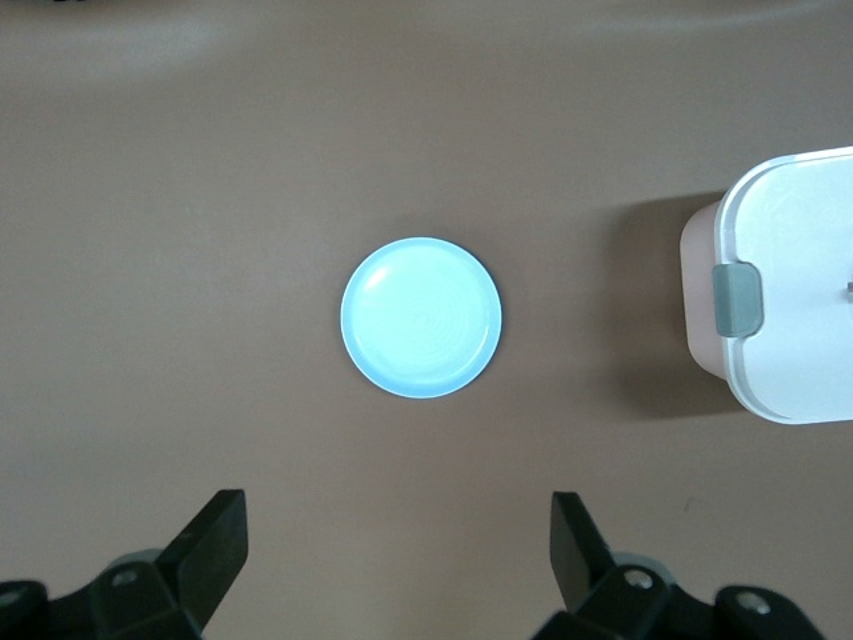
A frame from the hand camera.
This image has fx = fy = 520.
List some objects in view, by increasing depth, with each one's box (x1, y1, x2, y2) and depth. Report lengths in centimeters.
white plastic container: [681, 147, 853, 424], 44.4 cm
light blue plate: [341, 237, 501, 399], 60.6 cm

